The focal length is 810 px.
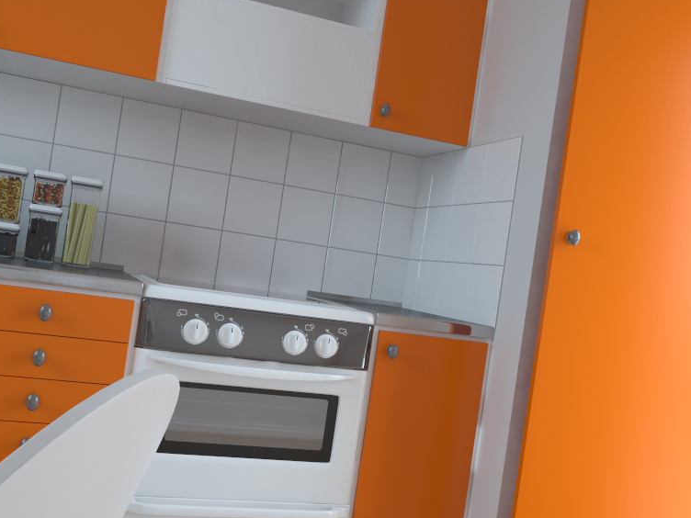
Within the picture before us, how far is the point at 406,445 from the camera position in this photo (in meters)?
2.23

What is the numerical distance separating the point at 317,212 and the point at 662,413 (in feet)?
4.23

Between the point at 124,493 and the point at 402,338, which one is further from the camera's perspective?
the point at 402,338

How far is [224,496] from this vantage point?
6.78ft

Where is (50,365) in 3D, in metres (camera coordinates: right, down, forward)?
(-0.69, 0.25, 1.92)

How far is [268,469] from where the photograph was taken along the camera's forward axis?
210cm

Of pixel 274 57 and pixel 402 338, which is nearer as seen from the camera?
pixel 402 338

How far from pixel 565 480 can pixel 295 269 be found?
1.16m

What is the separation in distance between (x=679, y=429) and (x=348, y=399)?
35.1 inches

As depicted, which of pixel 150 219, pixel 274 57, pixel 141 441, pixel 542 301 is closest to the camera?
pixel 141 441

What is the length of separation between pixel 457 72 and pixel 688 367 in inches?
44.5

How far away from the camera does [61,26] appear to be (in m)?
2.20

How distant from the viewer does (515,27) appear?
8.05 ft

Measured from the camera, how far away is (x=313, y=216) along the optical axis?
9.27 ft

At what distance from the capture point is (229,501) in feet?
6.79

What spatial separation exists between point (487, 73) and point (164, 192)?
110 centimetres

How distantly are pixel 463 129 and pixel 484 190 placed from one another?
25cm

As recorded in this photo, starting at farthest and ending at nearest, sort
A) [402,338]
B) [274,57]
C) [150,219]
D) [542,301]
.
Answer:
[150,219] > [274,57] > [402,338] > [542,301]

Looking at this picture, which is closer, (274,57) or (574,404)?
(574,404)

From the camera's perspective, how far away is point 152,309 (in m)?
1.99

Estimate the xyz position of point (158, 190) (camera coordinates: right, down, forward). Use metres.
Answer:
(-0.61, -0.22, 2.65)

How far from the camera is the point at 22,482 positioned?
40 cm

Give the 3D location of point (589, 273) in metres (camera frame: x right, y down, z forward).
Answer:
(0.63, 0.04, 2.10)
